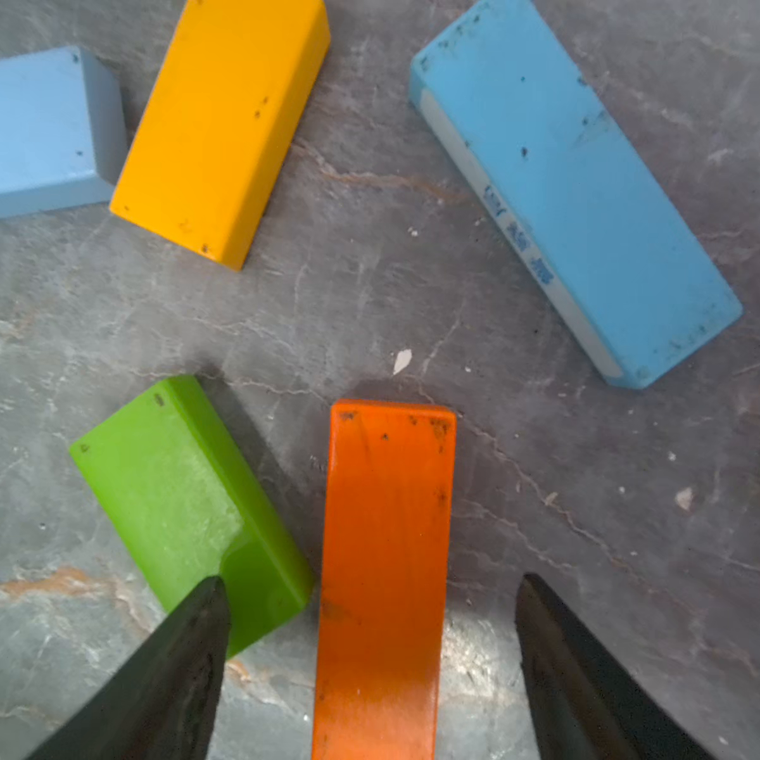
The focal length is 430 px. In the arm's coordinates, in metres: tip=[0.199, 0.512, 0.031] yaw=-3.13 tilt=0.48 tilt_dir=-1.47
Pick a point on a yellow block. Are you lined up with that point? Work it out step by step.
Yellow block: pixel (247, 49)
Where the gripper would land: (377, 604)
Offset right in the picture ~ -0.031 m
Offset up in the picture ~ 0.118 m
Picture right, in the arm's axes = (cos(yaw), sin(yaw)) = (cos(-3.13), sin(-3.13)) = (-1.000, -0.012)
Picture up, in the arm's axes = (-sin(yaw), cos(yaw)) = (0.012, -1.000)
Move = offset right * picture right + offset up * picture up = -0.031 * (-1.000, -0.012) + 0.118 * (0.012, -1.000) = (0.032, -0.118) m
New position = tip + move = (0.199, 0.512) + (0.032, -0.118) = (0.231, 0.394) m
Length of the move = sqrt(0.032**2 + (-0.118)**2) = 0.122 m
Lined up (within 0.02 m)? 0.122 >= 0.02, so no
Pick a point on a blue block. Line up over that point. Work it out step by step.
Blue block: pixel (2, 138)
Where the gripper would land: (377, 604)
Offset right in the picture ~ -0.090 m
Offset up in the picture ~ 0.100 m
Picture right, in the arm's axes = (cos(yaw), sin(yaw)) = (cos(-3.13), sin(-3.13)) = (-1.000, -0.012)
Picture up, in the arm's axes = (-sin(yaw), cos(yaw)) = (0.012, -1.000)
Move = offset right * picture right + offset up * picture up = -0.090 * (-1.000, -0.012) + 0.100 * (0.012, -1.000) = (0.091, -0.099) m
New position = tip + move = (0.199, 0.512) + (0.091, -0.099) = (0.290, 0.413) m
Length of the move = sqrt(0.091**2 + (-0.099)**2) = 0.134 m
Lined up before the move (within 0.02 m)? 0.134 >= 0.02, so no
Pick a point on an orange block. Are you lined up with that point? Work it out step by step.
Orange block: pixel (391, 441)
Where the gripper would land: (377, 604)
Offset right in the picture ~ 0.002 m
Offset up in the picture ~ 0.035 m
Picture right, in the arm's axes = (cos(yaw), sin(yaw)) = (cos(-3.13), sin(-3.13)) = (-1.000, -0.012)
Picture up, in the arm's axes = (-sin(yaw), cos(yaw)) = (0.012, -1.000)
Move = offset right * picture right + offset up * picture up = 0.002 * (-1.000, -0.012) + 0.035 * (0.012, -1.000) = (-0.002, -0.035) m
New position = tip + move = (0.199, 0.512) + (-0.002, -0.035) = (0.197, 0.477) m
Length of the move = sqrt((-0.002)**2 + (-0.035)**2) = 0.035 m
Lined up (within 0.02 m)? 0.035 >= 0.02, so no
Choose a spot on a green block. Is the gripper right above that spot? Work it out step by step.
Green block: pixel (163, 465)
Where the gripper would land: (377, 604)
Offset right in the picture ~ -0.052 m
Offset up in the picture ~ 0.029 m
Picture right, in the arm's axes = (cos(yaw), sin(yaw)) = (cos(-3.13), sin(-3.13)) = (-1.000, -0.012)
Picture up, in the arm's axes = (-sin(yaw), cos(yaw)) = (0.012, -1.000)
Move = offset right * picture right + offset up * picture up = -0.052 * (-1.000, -0.012) + 0.029 * (0.012, -1.000) = (0.052, -0.028) m
New position = tip + move = (0.199, 0.512) + (0.052, -0.028) = (0.251, 0.484) m
Length of the move = sqrt(0.052**2 + (-0.028)**2) = 0.059 m
Lined up (within 0.02 m)? 0.059 >= 0.02, so no
